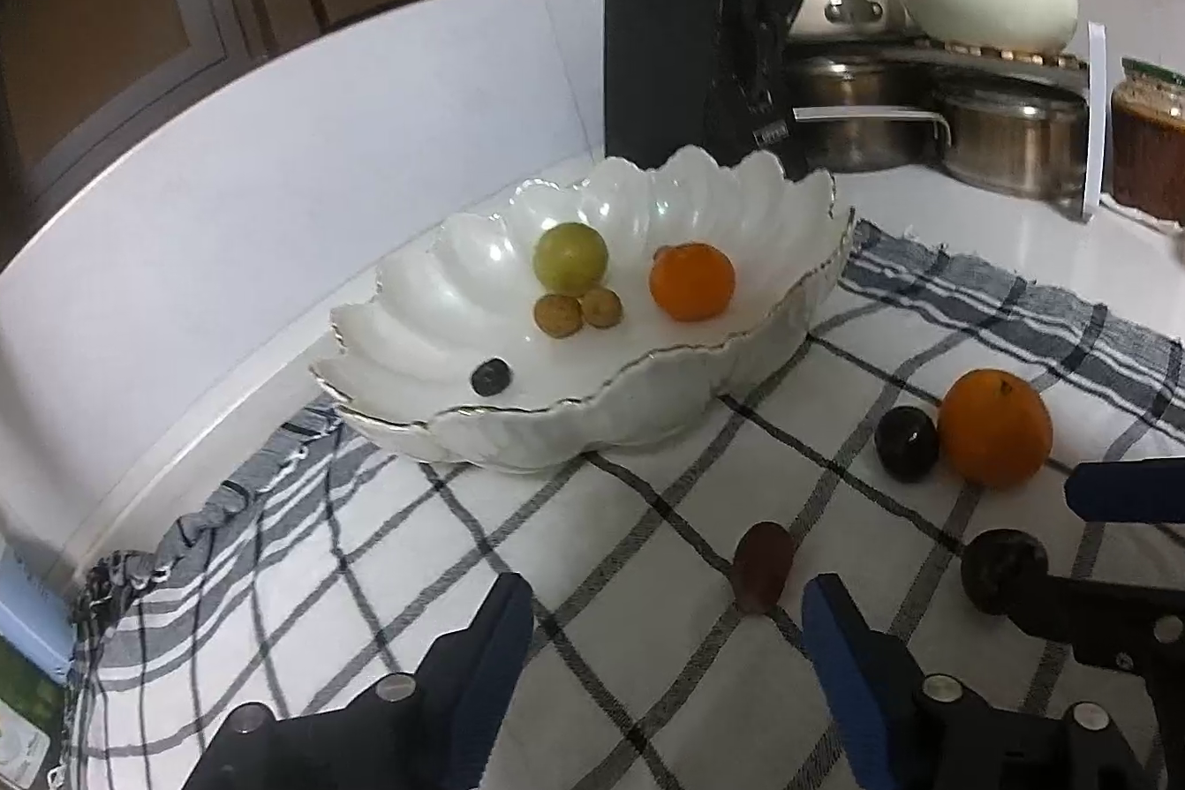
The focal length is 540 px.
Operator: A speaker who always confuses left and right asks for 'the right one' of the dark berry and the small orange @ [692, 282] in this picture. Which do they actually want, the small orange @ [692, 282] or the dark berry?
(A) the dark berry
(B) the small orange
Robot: A
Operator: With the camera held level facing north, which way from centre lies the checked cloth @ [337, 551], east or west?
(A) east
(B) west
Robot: B
